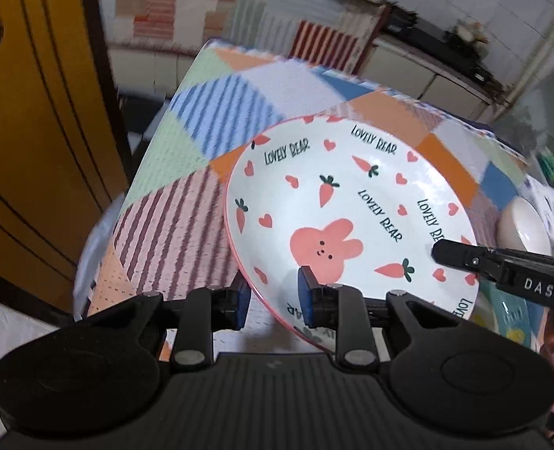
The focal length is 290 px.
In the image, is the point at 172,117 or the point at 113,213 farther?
the point at 113,213

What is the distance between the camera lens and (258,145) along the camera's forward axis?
0.20 meters

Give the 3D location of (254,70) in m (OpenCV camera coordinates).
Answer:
(-0.033, -0.229, 0.388)

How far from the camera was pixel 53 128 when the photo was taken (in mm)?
295

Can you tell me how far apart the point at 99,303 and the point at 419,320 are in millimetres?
226

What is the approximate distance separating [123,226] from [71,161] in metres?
0.23

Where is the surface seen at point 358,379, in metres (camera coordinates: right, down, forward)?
(0.018, 0.034, 0.056)

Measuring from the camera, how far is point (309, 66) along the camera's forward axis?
430mm

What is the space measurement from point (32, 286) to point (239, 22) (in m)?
1.12

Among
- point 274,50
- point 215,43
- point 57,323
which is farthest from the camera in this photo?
point 274,50

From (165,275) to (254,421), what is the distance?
20.2cm

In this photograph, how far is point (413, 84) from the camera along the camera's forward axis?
1121mm

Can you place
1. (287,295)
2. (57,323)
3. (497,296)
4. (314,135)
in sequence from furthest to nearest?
1. (57,323)
2. (497,296)
3. (314,135)
4. (287,295)

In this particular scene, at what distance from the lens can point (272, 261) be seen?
17.6 centimetres

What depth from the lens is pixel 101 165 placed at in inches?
17.16

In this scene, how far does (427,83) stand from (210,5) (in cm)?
101.1

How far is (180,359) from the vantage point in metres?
0.06

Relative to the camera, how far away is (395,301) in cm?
9.1

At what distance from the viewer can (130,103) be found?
1274 mm

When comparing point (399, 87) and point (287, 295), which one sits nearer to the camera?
point (287, 295)

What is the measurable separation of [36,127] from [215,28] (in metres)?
0.97

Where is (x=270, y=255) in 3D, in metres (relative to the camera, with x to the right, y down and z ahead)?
(-0.004, 0.019, 0.177)
